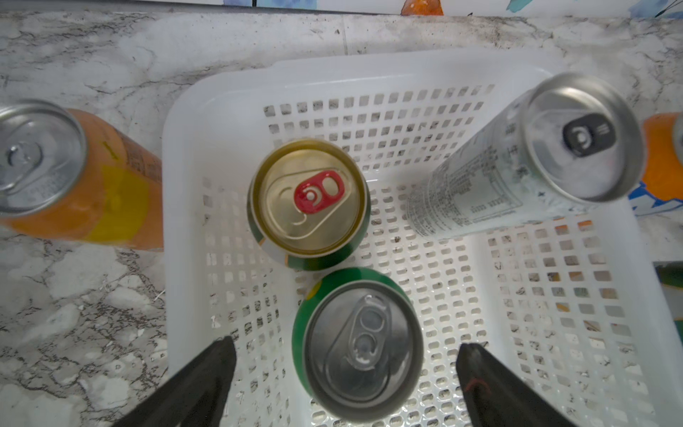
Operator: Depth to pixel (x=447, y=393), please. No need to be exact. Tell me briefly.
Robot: Close to 214 mm.
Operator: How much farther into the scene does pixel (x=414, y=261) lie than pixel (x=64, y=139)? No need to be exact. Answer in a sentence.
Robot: Pixel (x=414, y=261) sits 120 mm further back.
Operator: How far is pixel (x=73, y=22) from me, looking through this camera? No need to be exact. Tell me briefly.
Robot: 244 mm from the camera.
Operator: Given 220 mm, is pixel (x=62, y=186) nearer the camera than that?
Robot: yes
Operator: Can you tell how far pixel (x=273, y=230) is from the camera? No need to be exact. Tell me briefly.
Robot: Close to 111 mm.
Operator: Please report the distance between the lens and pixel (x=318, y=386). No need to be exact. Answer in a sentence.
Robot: It's about 102 mm away.
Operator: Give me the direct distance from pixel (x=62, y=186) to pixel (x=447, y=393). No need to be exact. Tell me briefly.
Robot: Around 292 mm, point to point.
